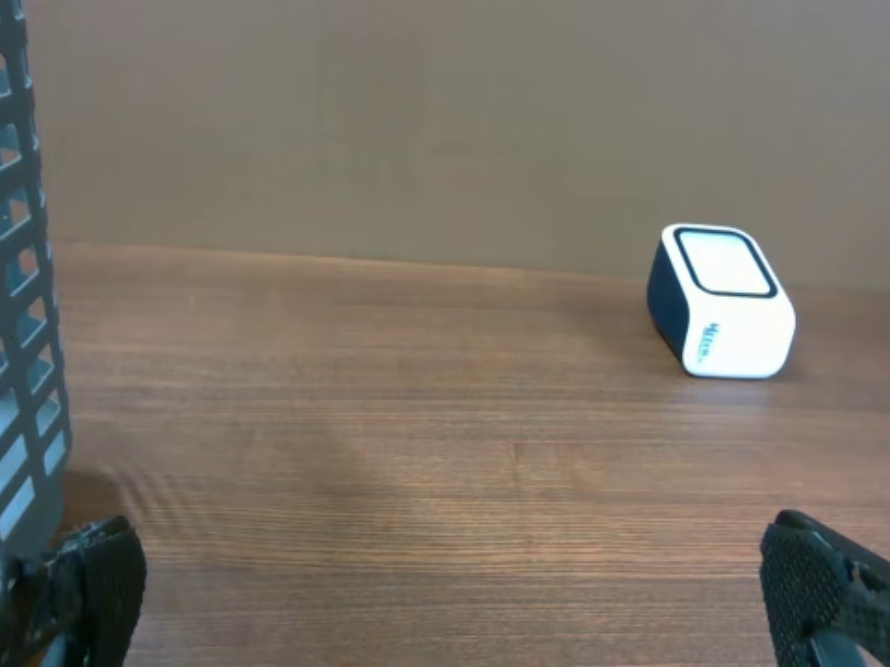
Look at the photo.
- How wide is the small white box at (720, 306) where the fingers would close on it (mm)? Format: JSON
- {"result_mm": 113}
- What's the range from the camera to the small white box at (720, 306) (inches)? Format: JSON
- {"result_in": 18.2}
